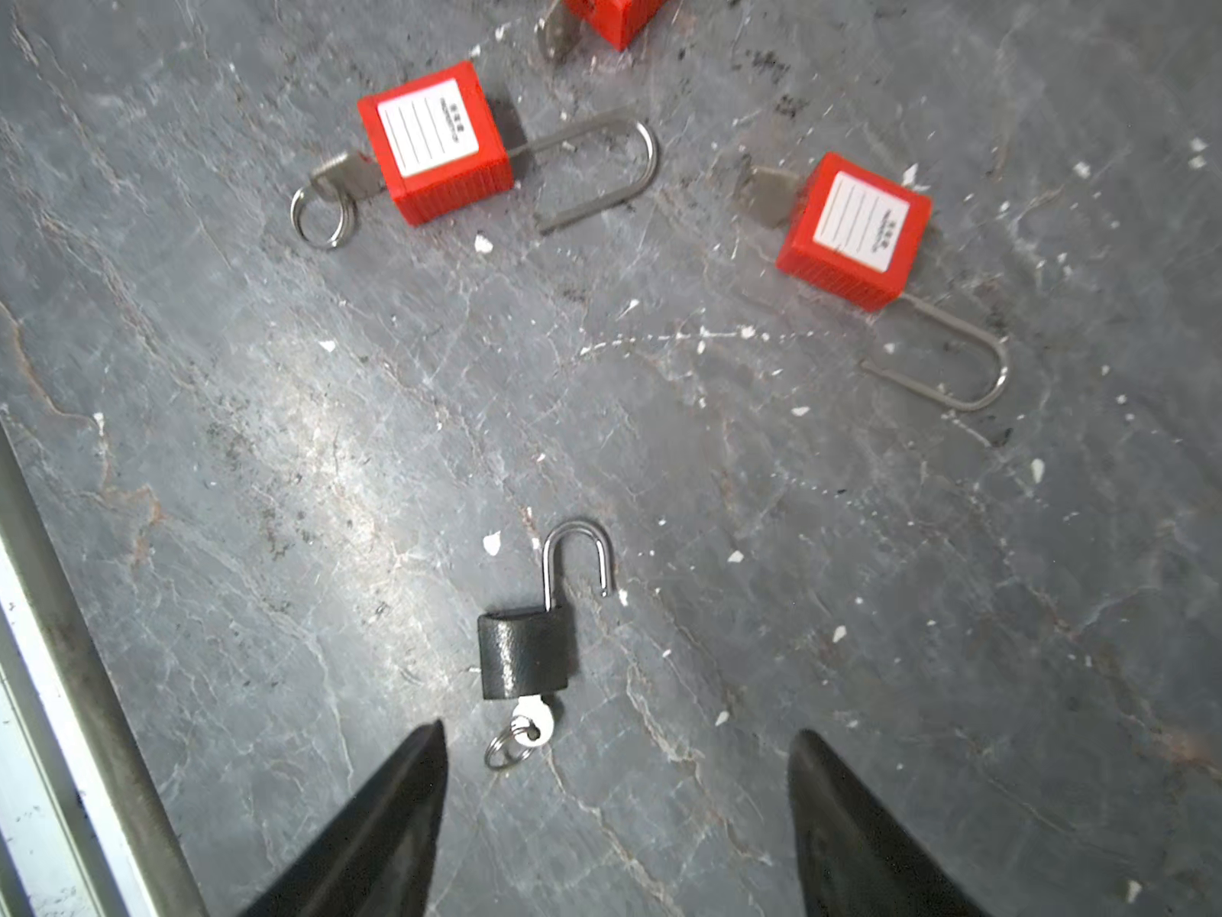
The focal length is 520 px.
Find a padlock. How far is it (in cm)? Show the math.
Location: (525, 638)
Endpoints: (478, 619), (574, 659)
Size in the image = √((574 − 478)² + (659 − 619)²) = 104 px
True size ≈ 3.9 cm
Distance = focal length × true size / size in the image = 520 × 3.9 / 104 = 19.5 cm
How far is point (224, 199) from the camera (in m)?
0.206
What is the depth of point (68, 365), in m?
0.200
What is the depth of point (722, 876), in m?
0.201
